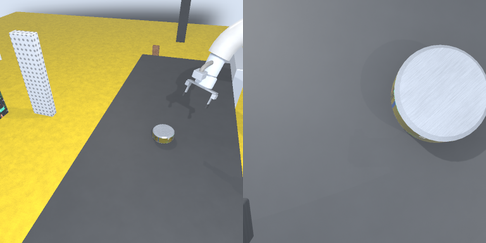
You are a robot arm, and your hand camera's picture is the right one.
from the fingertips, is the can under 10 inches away Yes
